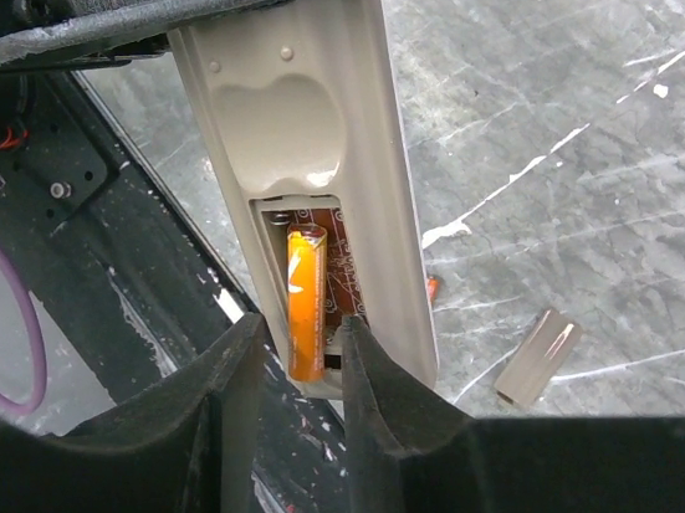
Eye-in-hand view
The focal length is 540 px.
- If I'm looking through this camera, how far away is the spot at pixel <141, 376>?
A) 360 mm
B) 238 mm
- A
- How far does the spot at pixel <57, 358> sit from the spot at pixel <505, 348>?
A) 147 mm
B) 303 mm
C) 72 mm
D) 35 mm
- B
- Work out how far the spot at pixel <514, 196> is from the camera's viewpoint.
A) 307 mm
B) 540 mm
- A
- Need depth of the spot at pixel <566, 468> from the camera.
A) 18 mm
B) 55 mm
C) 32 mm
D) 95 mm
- C
